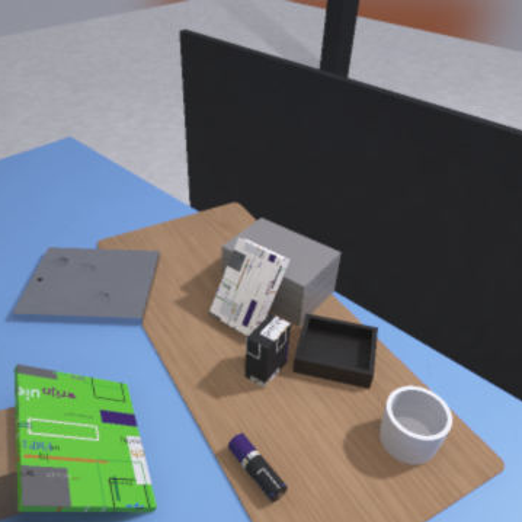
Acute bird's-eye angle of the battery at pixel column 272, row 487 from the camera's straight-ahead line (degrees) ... 40 degrees
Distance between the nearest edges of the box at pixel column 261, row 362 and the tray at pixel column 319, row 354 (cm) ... 1 cm
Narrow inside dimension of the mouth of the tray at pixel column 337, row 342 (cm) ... 7 cm
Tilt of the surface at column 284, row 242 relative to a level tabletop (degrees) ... 0 degrees
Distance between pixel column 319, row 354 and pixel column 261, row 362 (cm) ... 9 cm
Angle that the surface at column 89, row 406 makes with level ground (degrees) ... 37 degrees
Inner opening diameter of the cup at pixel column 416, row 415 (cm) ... 5 cm
